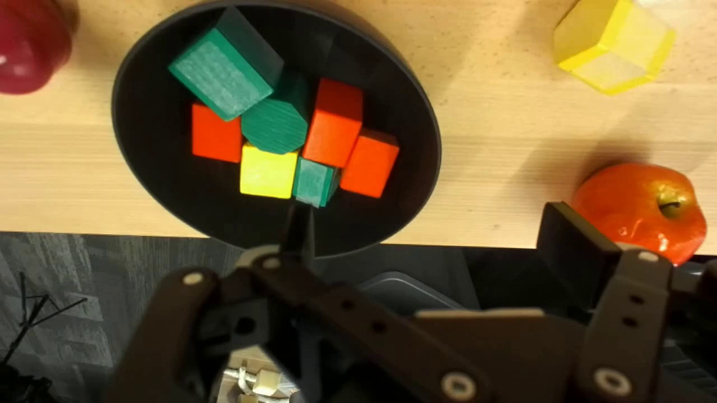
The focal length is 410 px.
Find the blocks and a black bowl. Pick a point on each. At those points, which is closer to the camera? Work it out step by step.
Blocks: at (269, 172), depth: about 26.2 cm
Black bowl: at (154, 117), depth: about 22.6 cm
Comparison: 22.6 < 26.2
Closer: black bowl
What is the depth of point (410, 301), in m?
1.296
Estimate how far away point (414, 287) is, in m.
1.244
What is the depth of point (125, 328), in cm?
251.1
